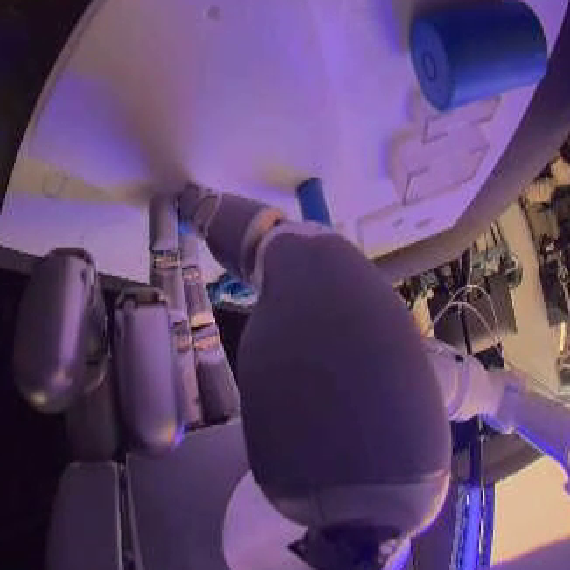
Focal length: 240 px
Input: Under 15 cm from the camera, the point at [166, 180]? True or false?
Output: True
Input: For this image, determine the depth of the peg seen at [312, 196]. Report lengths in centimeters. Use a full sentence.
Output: Seen from the camera, the peg seen at [312, 196] lies at a depth of 13.5 cm.
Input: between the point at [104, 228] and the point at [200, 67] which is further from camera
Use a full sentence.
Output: Of the point at [104, 228] and the point at [200, 67], the more distant from the viewpoint is the point at [104, 228].
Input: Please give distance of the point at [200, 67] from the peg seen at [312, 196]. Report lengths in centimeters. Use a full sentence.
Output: The actual distance between the point at [200, 67] and the peg seen at [312, 196] is close to 8.3 cm.
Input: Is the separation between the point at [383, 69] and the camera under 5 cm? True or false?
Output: False
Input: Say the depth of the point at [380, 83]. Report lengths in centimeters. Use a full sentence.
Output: The distance between the lens and the point at [380, 83] is 9.7 cm.
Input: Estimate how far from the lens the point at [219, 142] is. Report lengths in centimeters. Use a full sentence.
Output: The distance from the camera to the point at [219, 142] is 10.5 cm.
